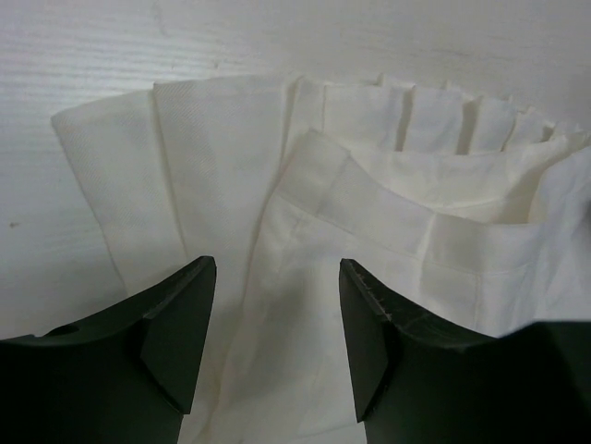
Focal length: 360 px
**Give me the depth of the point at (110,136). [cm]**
approximately 15.9 cm

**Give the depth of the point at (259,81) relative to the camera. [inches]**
approximately 7.0 in

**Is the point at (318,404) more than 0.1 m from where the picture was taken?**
yep

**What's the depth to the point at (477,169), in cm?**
approximately 25.8 cm

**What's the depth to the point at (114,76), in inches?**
approximately 6.2 in

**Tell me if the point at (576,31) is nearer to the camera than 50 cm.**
yep

